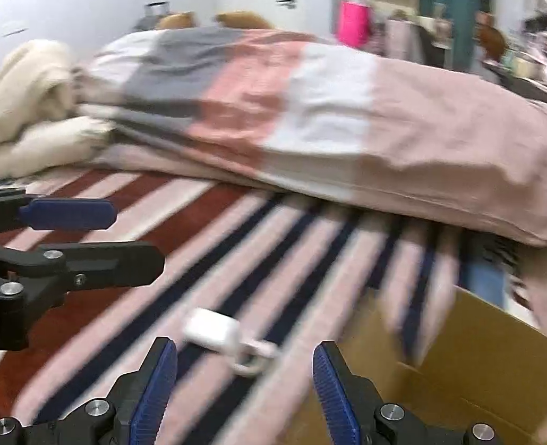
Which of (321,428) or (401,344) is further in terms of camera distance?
(401,344)

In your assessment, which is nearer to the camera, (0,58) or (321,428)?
(321,428)

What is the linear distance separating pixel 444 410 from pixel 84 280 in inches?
9.79

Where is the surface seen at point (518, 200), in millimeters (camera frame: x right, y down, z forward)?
(365, -46, 387)

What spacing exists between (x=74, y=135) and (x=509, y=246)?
0.88 meters

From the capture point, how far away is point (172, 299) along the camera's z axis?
370mm

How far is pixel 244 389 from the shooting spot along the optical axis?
0.28 metres

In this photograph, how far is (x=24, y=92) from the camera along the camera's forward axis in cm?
54.2

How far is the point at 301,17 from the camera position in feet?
8.55

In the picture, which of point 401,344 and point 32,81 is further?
point 32,81

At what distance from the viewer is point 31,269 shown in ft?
0.31

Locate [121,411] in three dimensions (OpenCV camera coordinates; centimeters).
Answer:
(-4.0, 4.9, 6.9)

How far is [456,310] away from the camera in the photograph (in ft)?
0.59

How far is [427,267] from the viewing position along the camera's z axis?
0.45 metres

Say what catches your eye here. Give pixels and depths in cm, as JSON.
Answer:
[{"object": "white box", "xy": [212, 327], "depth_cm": 32.4}, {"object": "cream blanket", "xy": [30, 115], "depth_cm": 58.8}]

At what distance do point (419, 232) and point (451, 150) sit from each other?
0.498ft

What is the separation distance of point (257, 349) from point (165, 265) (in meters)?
0.18

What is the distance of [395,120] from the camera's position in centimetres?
48.3
